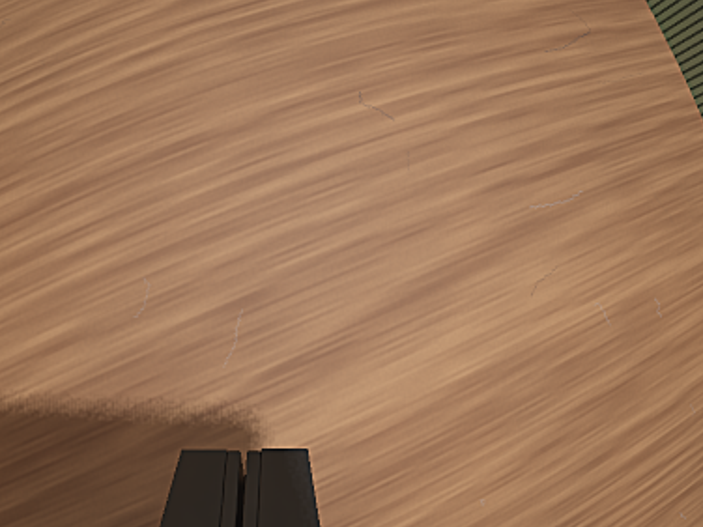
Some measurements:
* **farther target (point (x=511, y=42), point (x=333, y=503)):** point (x=511, y=42)
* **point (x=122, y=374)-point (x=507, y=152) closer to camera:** point (x=122, y=374)
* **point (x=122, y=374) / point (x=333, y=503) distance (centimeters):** 5
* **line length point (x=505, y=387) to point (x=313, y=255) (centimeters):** 5
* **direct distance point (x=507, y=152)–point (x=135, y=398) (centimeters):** 9
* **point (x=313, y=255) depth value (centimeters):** 12
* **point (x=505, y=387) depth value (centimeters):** 12
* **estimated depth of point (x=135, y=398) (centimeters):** 10
